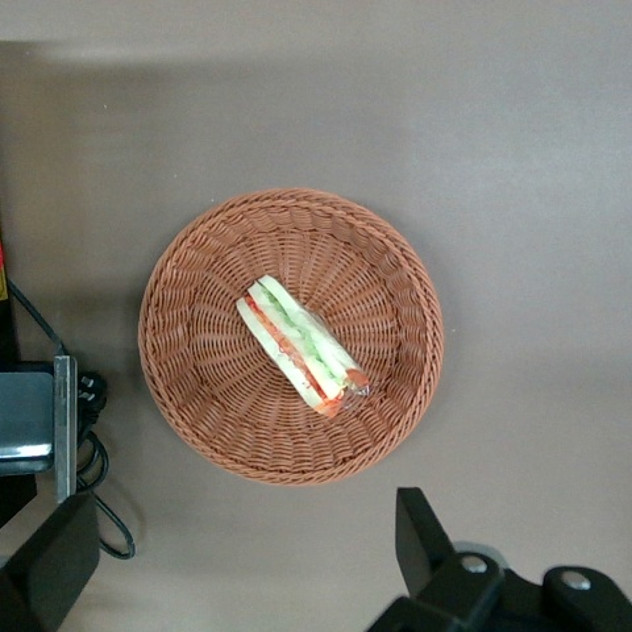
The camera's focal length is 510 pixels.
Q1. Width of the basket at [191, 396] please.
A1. 11.4 in

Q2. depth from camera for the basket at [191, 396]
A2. 20.9 in

